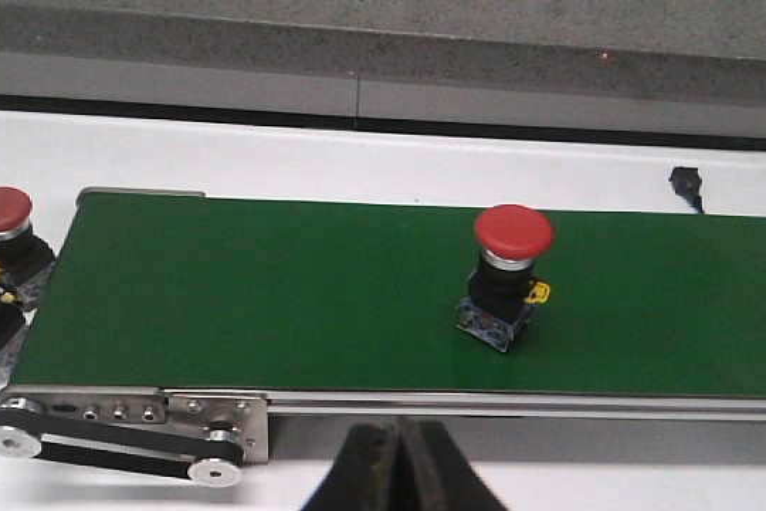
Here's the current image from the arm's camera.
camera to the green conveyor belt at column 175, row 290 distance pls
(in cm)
39.7 centimeters, roughly.
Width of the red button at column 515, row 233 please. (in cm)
About 3.8 centimeters, judging by the image.
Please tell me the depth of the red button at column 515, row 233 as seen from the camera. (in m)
It's about 0.336 meters away.
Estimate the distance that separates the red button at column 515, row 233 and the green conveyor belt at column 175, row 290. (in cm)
~19.5 centimeters
